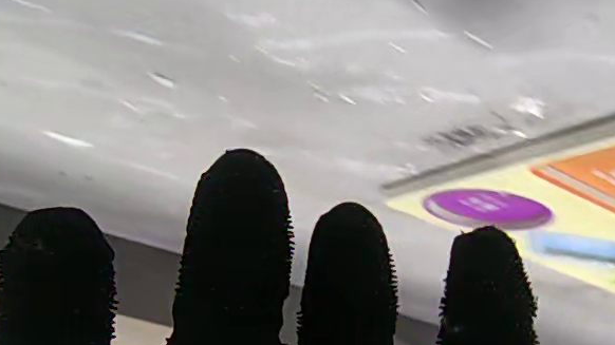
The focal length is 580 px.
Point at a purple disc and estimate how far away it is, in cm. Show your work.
Pixel: (471, 208)
Edges: (423, 203), (551, 213)
Apparent size = sqrt((551 - 423)**2 + (213 - 203)**2) = 128 px
Real size ~ 4.9 cm
Distance from the camera = focal length * real size / apparent size = 580 * 4.9 / 128 = 22.2 cm
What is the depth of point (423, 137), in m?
0.18
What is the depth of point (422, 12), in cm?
12.4
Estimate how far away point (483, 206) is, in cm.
22.4
